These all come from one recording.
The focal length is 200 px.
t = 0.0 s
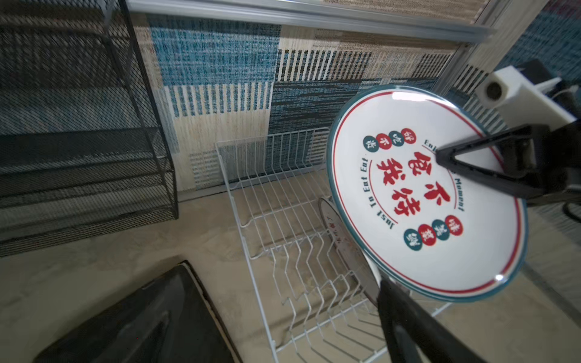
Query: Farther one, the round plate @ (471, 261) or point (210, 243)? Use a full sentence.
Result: Of the round plate @ (471, 261) and point (210, 243), the one sitting further away is point (210, 243).
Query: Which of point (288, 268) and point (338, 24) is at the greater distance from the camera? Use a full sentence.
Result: Depth comparison of point (288, 268) and point (338, 24): the farther is point (288, 268).
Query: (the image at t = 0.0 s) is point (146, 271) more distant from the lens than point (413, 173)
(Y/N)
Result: Y
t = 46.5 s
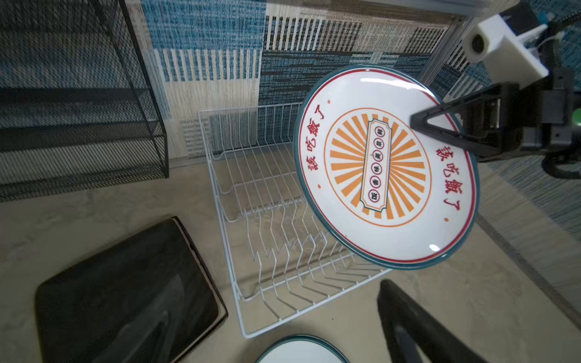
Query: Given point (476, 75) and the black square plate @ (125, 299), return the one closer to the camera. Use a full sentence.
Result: Of point (476, 75) and the black square plate @ (125, 299), the camera is closer to the black square plate @ (125, 299).
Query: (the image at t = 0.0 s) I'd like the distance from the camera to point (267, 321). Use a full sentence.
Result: The range from the camera to point (267, 321) is 36 centimetres.
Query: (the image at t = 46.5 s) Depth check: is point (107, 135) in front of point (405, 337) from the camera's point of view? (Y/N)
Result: N
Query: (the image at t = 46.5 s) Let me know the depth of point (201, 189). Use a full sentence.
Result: The distance between the lens and point (201, 189) is 50 centimetres.
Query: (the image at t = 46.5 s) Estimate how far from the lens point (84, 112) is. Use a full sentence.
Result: Point (84, 112) is at a depth of 39 centimetres.
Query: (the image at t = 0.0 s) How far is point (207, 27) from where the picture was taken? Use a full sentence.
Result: Point (207, 27) is at a depth of 33 centimetres.
